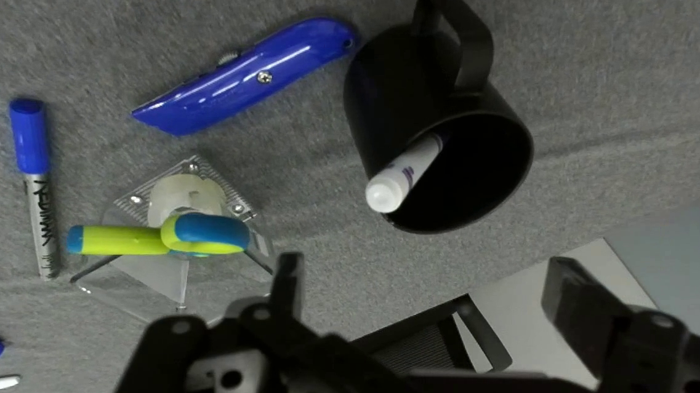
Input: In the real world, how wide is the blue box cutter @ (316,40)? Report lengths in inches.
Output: 1.1 in
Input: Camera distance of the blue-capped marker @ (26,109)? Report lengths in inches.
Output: 10.3 in
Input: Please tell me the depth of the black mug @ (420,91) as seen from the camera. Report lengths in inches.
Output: 8.9 in
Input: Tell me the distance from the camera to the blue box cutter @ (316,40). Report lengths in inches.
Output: 10.4 in
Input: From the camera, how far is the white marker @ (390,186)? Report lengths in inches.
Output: 7.3 in
